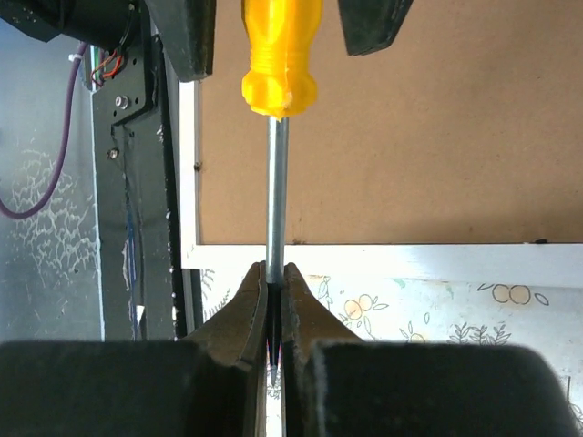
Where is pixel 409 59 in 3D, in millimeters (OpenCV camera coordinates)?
(61, -83, 207)

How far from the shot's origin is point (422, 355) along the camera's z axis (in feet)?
0.109

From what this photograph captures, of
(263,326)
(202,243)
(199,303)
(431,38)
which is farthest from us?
(199,303)

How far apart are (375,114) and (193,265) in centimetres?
17.3

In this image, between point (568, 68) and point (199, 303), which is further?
point (199, 303)

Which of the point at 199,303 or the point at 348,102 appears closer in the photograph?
the point at 348,102

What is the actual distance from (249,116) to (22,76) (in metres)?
0.502

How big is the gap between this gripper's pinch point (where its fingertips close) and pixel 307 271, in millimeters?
92

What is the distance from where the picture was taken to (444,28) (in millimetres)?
198

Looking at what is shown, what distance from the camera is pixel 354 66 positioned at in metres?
0.226

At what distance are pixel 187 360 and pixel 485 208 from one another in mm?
182

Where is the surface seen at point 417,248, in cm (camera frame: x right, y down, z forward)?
(6.3, 1.5, 20.0)

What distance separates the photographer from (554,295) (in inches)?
7.32

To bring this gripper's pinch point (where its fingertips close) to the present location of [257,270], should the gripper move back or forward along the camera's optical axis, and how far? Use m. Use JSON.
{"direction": "back", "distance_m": 0.018}

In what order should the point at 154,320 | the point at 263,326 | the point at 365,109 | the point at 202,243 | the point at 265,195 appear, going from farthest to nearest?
the point at 154,320
the point at 202,243
the point at 265,195
the point at 365,109
the point at 263,326

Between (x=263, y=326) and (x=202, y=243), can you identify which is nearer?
(x=263, y=326)

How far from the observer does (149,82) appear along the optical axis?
1.217ft

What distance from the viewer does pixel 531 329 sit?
0.191 m

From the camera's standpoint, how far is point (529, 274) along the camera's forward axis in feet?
0.561

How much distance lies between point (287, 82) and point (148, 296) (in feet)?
1.092

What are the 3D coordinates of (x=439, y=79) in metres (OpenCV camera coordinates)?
(0.073, -0.069, 0.198)

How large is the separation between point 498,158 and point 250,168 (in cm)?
15.2

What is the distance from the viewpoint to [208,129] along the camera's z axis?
297 mm

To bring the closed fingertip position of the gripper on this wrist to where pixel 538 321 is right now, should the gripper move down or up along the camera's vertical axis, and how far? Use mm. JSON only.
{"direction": "down", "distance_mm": 29}

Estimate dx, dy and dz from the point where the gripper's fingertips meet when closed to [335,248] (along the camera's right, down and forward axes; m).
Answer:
(0.032, -0.002, 0.079)

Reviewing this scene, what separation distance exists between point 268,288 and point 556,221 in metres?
0.132

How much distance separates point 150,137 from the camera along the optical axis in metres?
0.375
